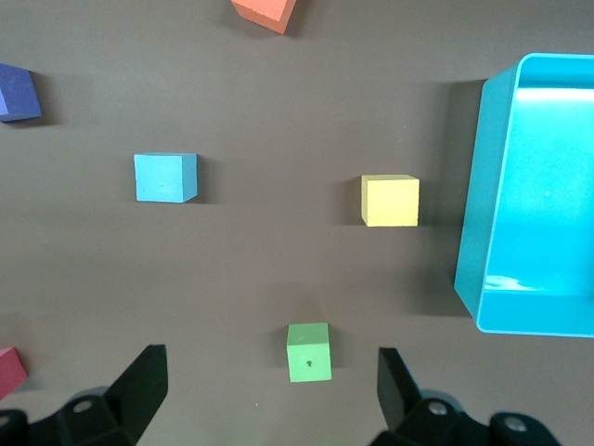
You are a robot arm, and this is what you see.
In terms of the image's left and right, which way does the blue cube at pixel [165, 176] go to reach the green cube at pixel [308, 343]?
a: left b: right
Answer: b
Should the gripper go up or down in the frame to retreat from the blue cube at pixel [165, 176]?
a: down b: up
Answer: a
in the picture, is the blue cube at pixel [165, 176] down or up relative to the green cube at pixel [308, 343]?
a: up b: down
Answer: a
